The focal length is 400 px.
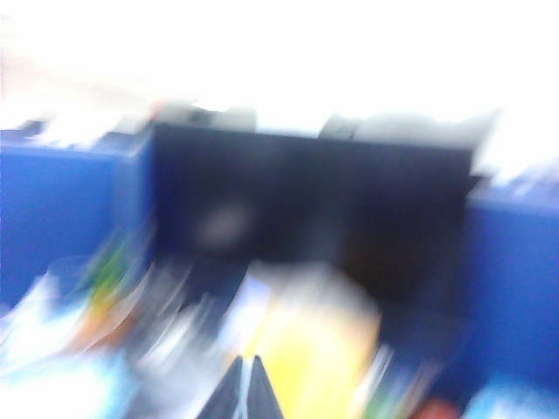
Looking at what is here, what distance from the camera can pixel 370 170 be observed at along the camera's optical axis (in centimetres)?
61.7

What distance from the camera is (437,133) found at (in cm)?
59.3

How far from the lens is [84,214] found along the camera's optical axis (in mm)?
885

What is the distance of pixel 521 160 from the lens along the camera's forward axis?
0.780 metres

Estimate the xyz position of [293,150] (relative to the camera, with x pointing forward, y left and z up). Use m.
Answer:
(0.664, -0.016, 0.097)

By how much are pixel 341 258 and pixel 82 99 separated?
971 mm

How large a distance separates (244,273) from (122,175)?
1.238ft

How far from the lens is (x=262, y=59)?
1039 mm

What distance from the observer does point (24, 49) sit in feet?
4.022

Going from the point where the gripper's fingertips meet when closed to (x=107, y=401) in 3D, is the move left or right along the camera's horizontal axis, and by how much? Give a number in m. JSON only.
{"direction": "left", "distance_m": 0.279}

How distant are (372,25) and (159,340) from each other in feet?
2.864

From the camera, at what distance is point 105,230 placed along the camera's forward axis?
0.900 m

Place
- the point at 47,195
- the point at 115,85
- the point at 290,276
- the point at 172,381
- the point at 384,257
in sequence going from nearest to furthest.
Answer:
the point at 384,257 → the point at 290,276 → the point at 172,381 → the point at 47,195 → the point at 115,85

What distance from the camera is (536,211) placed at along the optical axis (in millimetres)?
616

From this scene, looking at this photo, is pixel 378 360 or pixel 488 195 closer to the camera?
pixel 488 195

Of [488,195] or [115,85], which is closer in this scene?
[488,195]

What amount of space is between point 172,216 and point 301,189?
0.278m

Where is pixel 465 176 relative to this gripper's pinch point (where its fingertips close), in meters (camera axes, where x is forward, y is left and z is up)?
(0.472, -0.267, 0.082)

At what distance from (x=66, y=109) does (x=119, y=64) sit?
0.724ft

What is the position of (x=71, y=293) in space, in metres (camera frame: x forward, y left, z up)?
(0.872, 0.466, -0.187)

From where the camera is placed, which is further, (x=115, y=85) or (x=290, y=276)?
(x=115, y=85)

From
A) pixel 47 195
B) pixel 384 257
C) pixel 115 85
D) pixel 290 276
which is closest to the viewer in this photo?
pixel 384 257

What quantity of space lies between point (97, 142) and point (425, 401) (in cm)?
86.1

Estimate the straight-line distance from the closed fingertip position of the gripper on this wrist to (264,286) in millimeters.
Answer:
629

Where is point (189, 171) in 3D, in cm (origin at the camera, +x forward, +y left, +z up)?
(75.2, 18.1, 7.0)

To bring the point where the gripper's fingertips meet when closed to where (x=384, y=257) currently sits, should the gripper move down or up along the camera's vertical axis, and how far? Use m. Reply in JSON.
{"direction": "down", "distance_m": 0.041}

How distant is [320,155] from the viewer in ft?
2.122
